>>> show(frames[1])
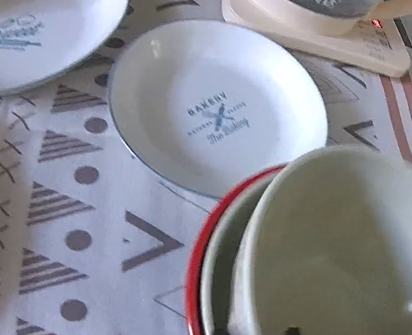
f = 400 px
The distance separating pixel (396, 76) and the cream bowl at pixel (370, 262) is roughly 29.4 centimetres.
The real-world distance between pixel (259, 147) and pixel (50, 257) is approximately 18.2 centimetres.
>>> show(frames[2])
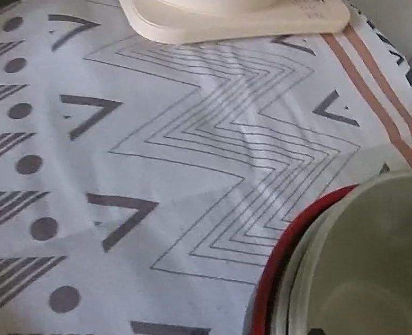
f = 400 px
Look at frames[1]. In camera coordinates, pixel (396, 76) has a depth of 40.8 centimetres.
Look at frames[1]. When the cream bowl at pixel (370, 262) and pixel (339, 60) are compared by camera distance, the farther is pixel (339, 60).
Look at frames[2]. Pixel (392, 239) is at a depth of 18.0 centimetres.
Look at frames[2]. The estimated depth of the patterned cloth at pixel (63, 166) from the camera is 24.2 centimetres.
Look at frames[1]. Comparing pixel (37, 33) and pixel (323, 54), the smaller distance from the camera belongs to pixel (37, 33).
